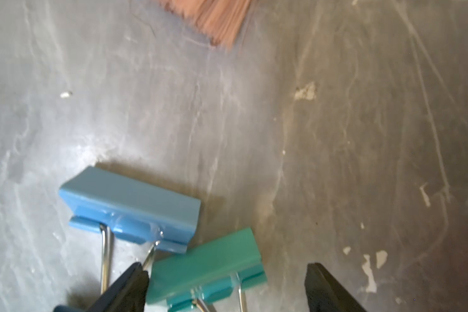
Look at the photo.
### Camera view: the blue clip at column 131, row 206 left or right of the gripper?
left

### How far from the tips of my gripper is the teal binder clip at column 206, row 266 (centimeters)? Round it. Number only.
1

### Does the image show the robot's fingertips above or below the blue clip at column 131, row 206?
below

